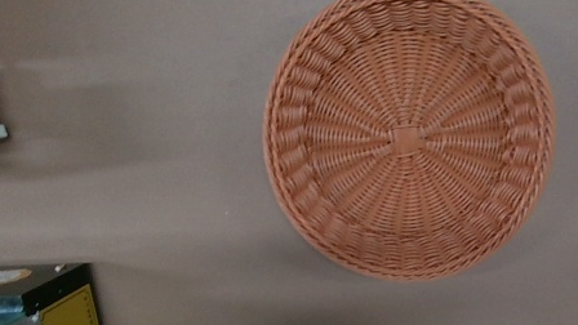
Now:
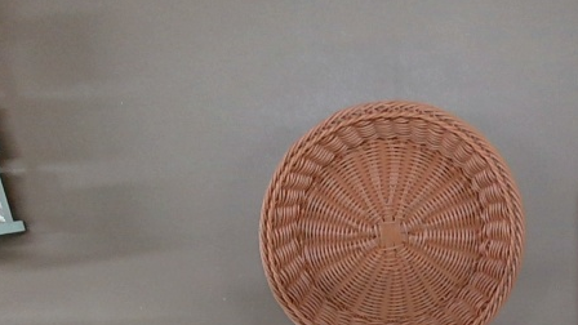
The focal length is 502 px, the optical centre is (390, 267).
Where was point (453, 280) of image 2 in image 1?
[473, 192]
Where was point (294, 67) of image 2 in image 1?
out of view
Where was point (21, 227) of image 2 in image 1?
[2, 132]
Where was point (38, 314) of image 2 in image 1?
[29, 229]
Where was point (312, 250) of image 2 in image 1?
[321, 158]
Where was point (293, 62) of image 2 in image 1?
out of view
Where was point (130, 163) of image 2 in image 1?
[119, 59]
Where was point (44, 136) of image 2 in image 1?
[19, 26]
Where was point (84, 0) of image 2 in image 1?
out of view
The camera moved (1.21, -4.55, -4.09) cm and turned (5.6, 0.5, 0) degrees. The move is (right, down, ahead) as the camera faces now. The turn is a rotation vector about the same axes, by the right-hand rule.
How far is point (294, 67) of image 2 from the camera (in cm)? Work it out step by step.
Match in image 1: out of view, so can't triangulate
Estimated depth ≈ 57.1 cm
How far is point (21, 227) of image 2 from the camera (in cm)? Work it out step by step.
Match in image 1: (2, 132)
Lens distortion: small
With the camera's turn undone = (2, 132) rotated by (-5.6, -0.5, 0) degrees = (3, 183)
Disparity in y = 183 - 227 = -44 px
Pixels from centre = 183 - 267 = -84 px
Depth = (focal length · move down - pixels from centre · move ahead) / disparity = (502 · (-4.55) - (-84) · (-4.09)) / (-44) = (-2284.1 - 343.56) / (-44) = -2627.66 / (-44) = 59.7 cm
